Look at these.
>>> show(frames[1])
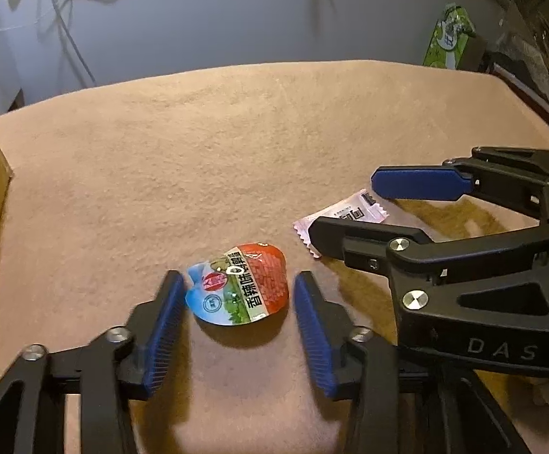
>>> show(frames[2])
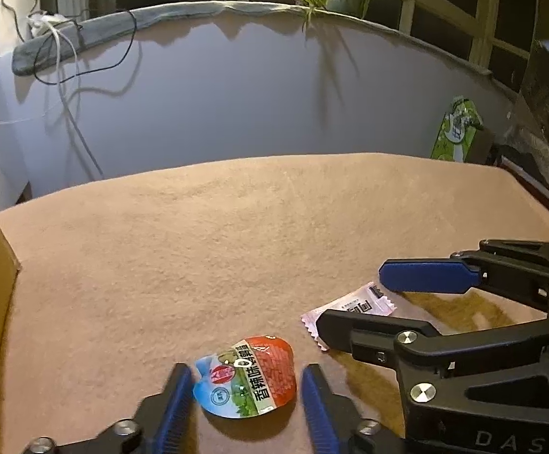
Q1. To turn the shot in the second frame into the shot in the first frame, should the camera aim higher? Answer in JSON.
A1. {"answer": "no"}

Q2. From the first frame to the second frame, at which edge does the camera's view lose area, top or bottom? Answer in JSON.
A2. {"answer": "bottom"}

